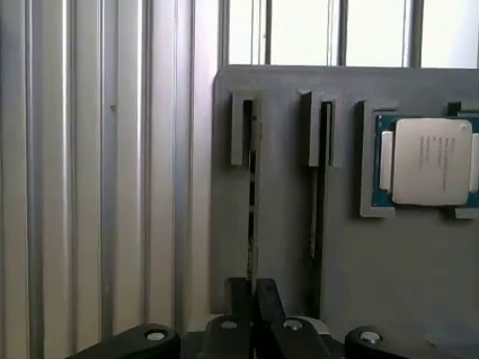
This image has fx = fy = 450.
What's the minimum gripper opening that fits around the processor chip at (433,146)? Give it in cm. Probably around 3.8 cm.
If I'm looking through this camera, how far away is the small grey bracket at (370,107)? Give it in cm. Estimated at 21.5 cm.
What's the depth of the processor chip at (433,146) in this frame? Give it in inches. Depth: 8.3 in.
